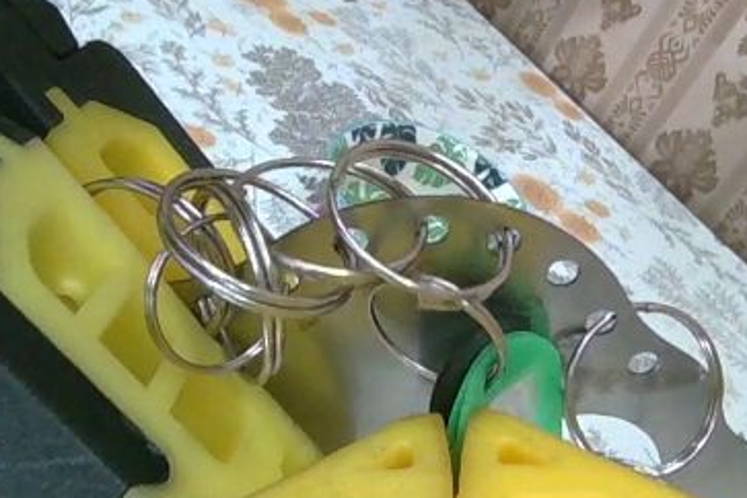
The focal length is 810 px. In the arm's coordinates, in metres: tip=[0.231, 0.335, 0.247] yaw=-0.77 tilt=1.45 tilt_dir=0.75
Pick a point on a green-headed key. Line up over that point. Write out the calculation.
Green-headed key: at (503, 383)
Where the gripper would land: below the image
Gap right in the image ≈ 0.006 m
Gap up in the image ≈ 0.010 m
Image right, in the arm's axes = (cos(yaw), sin(yaw)) = (cos(-0.77), sin(-0.77)) = (0.718, -0.696)
Image up, in the arm's axes = (-sin(yaw), cos(yaw)) = (0.696, 0.718)
Move = gap right × image right + gap up × image up = 0.006 × (0.718, -0.696) + 0.010 × (0.696, 0.718) = (0.011, 0.003) m
Target = tip + move = (0.231, 0.335) + (0.011, 0.003) = (0.242, 0.338) m
Distance to move = √(0.011² + 0.003²) = 0.011 m
Lined up before moving (within 0.02 m)? 0.011 < 0.02, so yes
